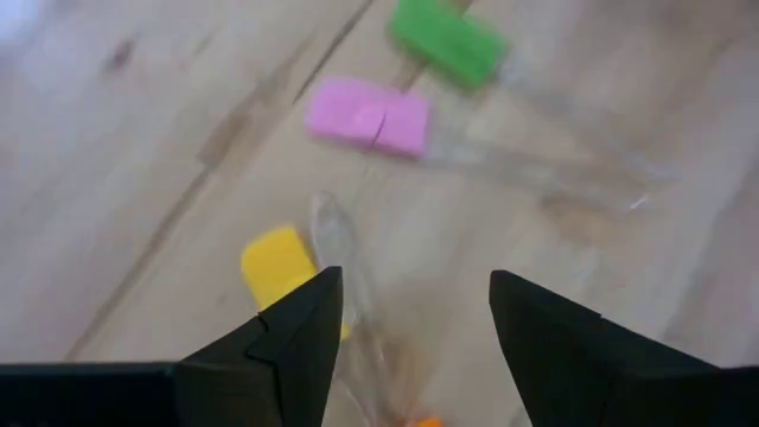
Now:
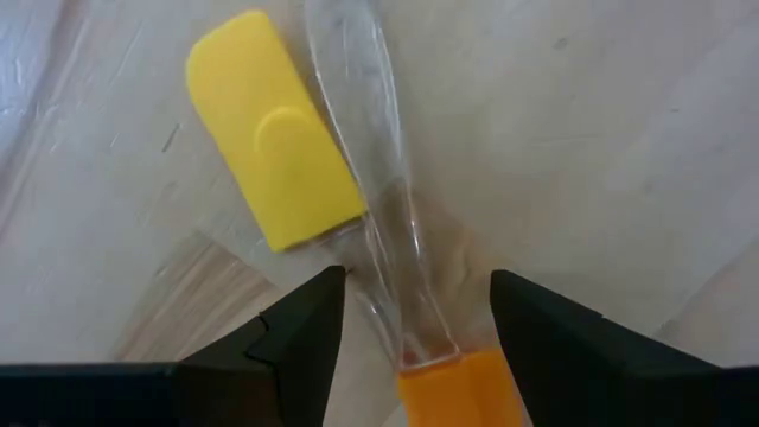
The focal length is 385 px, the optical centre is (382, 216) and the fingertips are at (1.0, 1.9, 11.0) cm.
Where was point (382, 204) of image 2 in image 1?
[358, 330]
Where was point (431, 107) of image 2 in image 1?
[382, 275]
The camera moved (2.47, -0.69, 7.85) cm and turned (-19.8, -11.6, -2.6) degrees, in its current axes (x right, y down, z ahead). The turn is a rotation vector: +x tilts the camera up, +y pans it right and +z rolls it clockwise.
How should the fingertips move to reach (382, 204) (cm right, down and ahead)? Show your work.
In image 1: (358, 330)
Lens distortion: small
Without the rotation = (358, 330) rotated by (19.8, 11.6, 2.6) degrees = (434, 194)
Shift in x = 434 - 382 = 52 px
Pixels from centre = 434 - 382 = 52 px
Depth = (focal length * move right - pixels from centre * move ahead) / shift = (385 * 2.47 - 52 * 7.85) / 52 = (950.95 - 408.2) / 52 = 542.75 / 52 = 10.4 cm
Right of the camera = (x - centre x) * depth / focal length = (382 - 382) * 10.4 / 385 = 0.0 cm
Down from the camera = (y - centre y) * depth / focal length = (204 - 216) * 10.4 / 385 = -0.3 cm
From the fingertips = (right, down, depth) - fingertips = (0.0, -0.3, 10.4) - (1.0, 1.9, 11.0) = (-1.0, -2.2, -0.6) cm
Between the fingers? no
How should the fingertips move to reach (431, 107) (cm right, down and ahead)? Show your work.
In image 1: (382, 275)
Lens distortion: small
Without the rotation = (382, 275) rotated by (19.8, 11.6, 2.6) degrees = (462, 142)
Shift in y = 142 - 107 = 35 px
Pixels from centre = 142 - 216 = -74 px
Depth = (focal length * move down - pixels from centre * move ahead) / shift = (385 * (-0.69) - (-74) * 7.85) / 35 = (-265.65 - (-580.9)) / 35 = 315.25 / 35 = 9.0 cm
Right of the camera = (x - centre x) * depth / focal length = (431 - 382) * 9.0 / 385 = 1.1 cm
Down from the camera = (y - centre y) * depth / focal length = (107 - 216) * 9.0 / 385 = -2.5 cm
From the fingertips = (right, down, depth) - fingertips = (1.1, -2.5, 9.0) - (1.0, 1.9, 11.0) = (0.1, -4.4, -2.0) cm
Between the fingers? no
